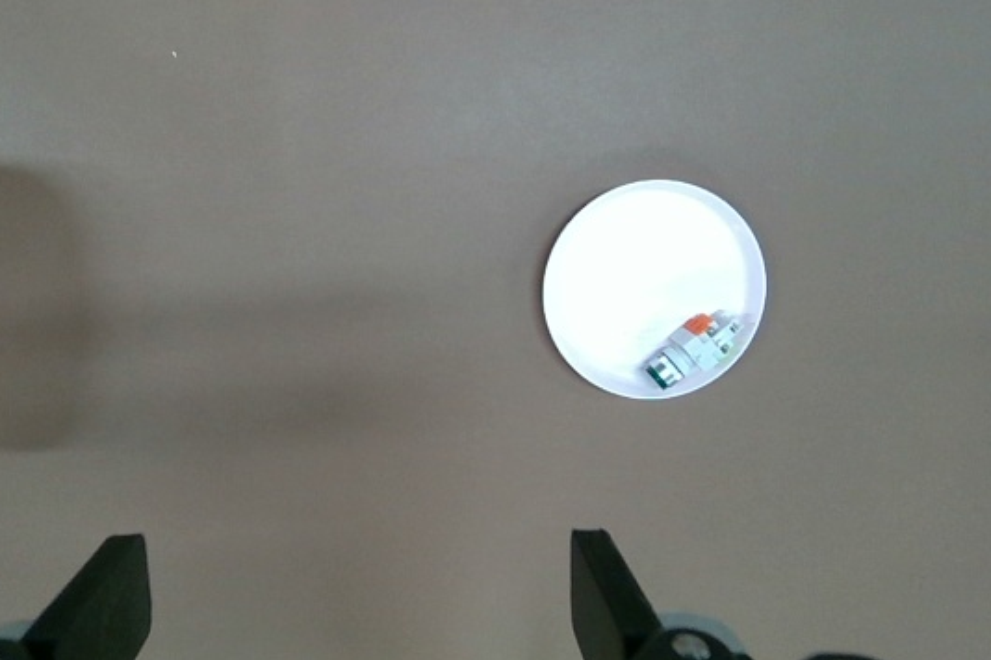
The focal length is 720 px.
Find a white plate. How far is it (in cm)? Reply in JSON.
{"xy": [656, 253], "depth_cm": 60.5}
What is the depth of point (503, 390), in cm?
62.8
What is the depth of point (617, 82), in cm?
59.0
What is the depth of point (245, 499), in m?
0.65
